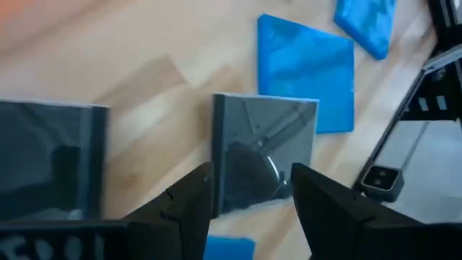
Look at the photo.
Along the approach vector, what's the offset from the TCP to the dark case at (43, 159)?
Still 5.0 centimetres.
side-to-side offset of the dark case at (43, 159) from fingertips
Best guess: 14.4 centimetres to the left.
